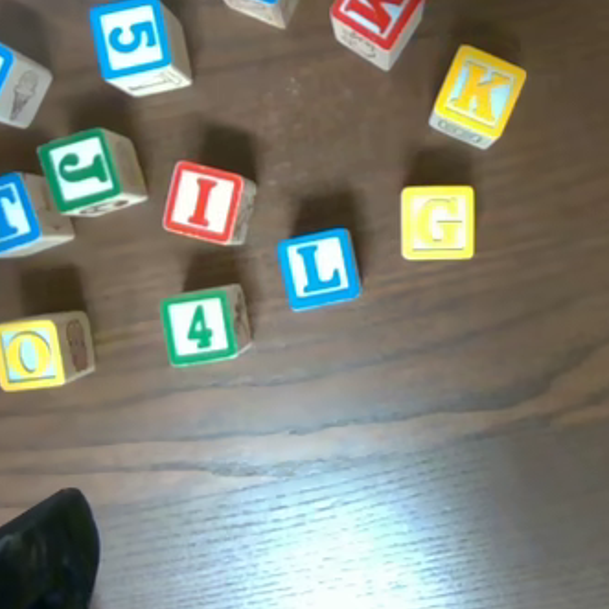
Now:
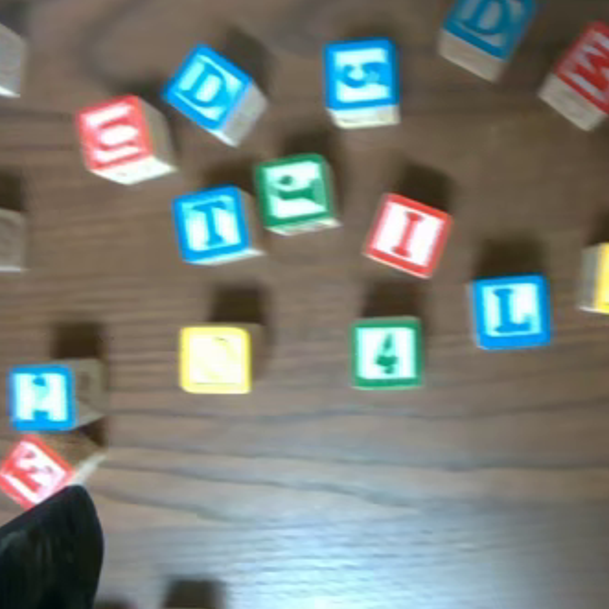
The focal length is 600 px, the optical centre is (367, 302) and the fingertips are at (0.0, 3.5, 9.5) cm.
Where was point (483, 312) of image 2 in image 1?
[290, 272]
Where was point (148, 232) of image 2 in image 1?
out of view
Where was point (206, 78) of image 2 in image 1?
out of view
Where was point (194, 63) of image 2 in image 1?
out of view
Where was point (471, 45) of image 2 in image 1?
out of view
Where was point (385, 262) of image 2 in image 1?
[185, 233]
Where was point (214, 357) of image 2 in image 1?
[27, 353]
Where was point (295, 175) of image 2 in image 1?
[80, 154]
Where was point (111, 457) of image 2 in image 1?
out of view
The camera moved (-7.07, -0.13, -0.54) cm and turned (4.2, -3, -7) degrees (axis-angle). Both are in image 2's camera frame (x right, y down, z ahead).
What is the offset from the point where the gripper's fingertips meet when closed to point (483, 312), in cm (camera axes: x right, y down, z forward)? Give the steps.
In image 1: (290, 272)
Lens distortion: small
With the camera's turn undone = (290, 272) rotated by (-4.2, 3, 7) degrees = (323, 309)
Shift in x = 323 - 483 = -160 px
Pixels from centre = 323 - 367 = -44 px
Depth = (focal length · move right - pixels from centre · move ahead) / shift = (600 · (-7.07) - (-44) · (-0.54)) / (-160) = (-4242 - 23.76) / (-160) = -4265.76 / (-160) = 26.7 cm
Right of the camera = (x - centre x) · depth / focal length = (483 - 367) · 26.7 / 600 = 5.2 cm
Down from the camera = (y - centre y) · depth / focal length = (312 - 302) · 26.7 / 600 = 0.4 cm
From the fingertips = (right, down, depth) - fingertips = (5.2, 0.4, 26.7) - (0.0, 3.5, 9.5) = (5.2, -3.1, 17.2) cm
Would closing now pinch that exact spot? no
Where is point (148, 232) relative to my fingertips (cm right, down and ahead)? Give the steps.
In image 1: out of view, so can't triangulate
Depth ≈ 30.6 cm
Right of the camera = (x - centre x) · depth / focal length = (148 - 367) · 30.6 / 600 = -11.2 cm
Down from the camera = (y - centre y) · depth / focal length = (232 - 302) · 30.6 / 600 = -3.6 cm
From the fingertips = (right, down, depth) - fingertips = (-11.2, -3.6, 30.6) - (0.0, 3.5, 9.5) = (-11.2, -7.1, 21.1) cm
Would closing now pinch that exact spot? no
